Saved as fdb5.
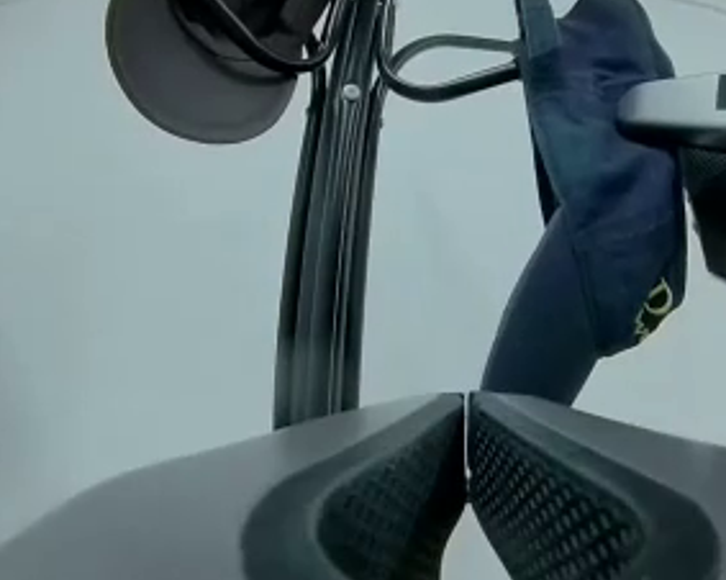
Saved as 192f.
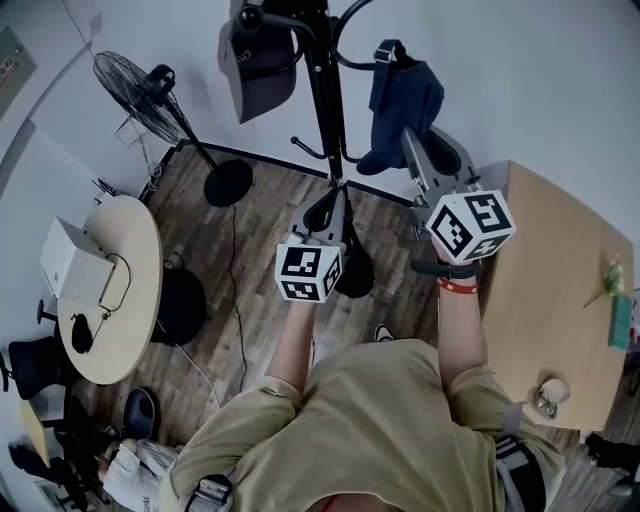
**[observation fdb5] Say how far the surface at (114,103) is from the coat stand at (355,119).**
roughly 1.082m

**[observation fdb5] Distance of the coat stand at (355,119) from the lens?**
It's about 0.247m away.

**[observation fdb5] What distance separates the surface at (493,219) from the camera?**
It's 0.804m away.

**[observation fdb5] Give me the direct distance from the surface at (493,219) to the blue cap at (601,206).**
My estimate is 0.694m.

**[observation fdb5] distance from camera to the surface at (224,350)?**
Looks like 0.885m.

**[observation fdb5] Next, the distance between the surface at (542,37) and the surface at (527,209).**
Roughly 0.681m in a straight line.

